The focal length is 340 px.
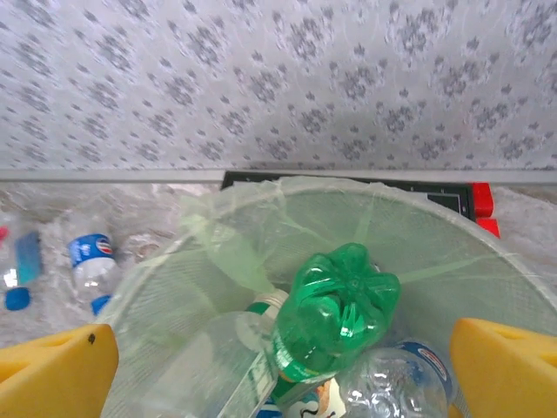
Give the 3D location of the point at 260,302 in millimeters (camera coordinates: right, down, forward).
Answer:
(-17, 83, 302)

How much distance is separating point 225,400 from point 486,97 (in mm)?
434

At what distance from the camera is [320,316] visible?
183 mm

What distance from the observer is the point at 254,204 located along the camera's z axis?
0.699ft

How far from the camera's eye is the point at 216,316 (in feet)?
0.897

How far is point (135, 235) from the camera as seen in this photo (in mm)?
552

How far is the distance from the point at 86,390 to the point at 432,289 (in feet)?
0.764

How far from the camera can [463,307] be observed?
227 mm

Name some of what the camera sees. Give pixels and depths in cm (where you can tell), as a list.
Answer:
- clear bottle [392,383]
- green bottle [335,315]: 17.9 cm

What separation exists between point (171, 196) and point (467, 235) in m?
0.485

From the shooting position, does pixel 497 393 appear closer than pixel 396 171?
Yes

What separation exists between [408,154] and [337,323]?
407mm

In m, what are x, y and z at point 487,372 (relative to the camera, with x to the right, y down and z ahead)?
(0.048, 0.038, 0.078)

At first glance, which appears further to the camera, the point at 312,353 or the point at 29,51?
the point at 29,51

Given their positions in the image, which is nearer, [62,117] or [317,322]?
[317,322]

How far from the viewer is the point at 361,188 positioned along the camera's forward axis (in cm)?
20.8

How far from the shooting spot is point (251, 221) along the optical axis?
21.9 cm

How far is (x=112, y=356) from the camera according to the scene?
9.3cm
